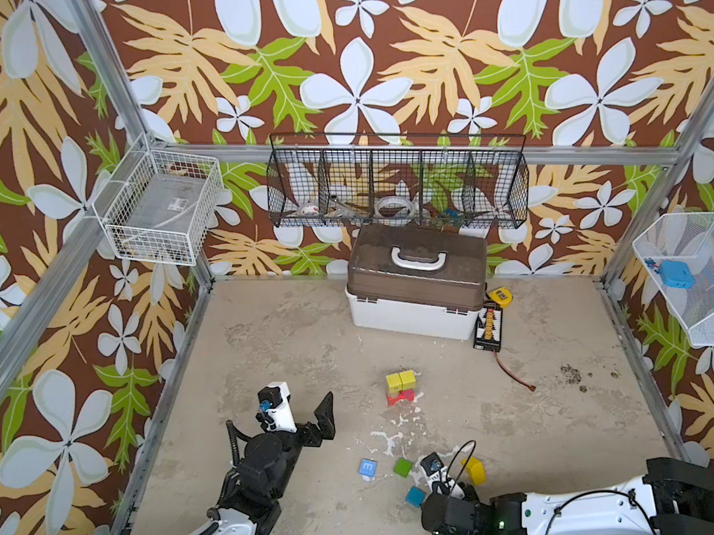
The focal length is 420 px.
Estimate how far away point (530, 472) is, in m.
0.88
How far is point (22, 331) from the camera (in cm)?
59.1
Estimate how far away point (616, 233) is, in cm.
115.3
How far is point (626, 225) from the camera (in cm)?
113.0
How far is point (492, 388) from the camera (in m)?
1.00
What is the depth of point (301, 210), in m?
0.97
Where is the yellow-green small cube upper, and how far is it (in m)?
(408, 379), 0.919 m
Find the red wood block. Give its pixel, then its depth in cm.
(403, 394), 95.5 cm
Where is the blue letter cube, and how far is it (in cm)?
(367, 466), 87.0 cm
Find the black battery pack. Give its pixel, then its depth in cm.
(487, 325), 109.5 cm
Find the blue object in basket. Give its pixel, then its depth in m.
(676, 274), 0.869 m
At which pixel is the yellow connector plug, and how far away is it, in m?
(501, 295), 1.161 m
